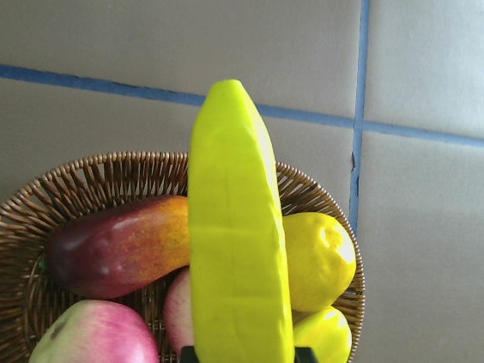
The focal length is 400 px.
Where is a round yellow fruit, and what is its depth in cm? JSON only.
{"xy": [318, 245], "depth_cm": 29.0}
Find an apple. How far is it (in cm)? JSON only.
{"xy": [95, 330], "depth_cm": 24.1}
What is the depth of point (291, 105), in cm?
37.7
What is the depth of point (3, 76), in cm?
29.9
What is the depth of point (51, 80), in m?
0.309
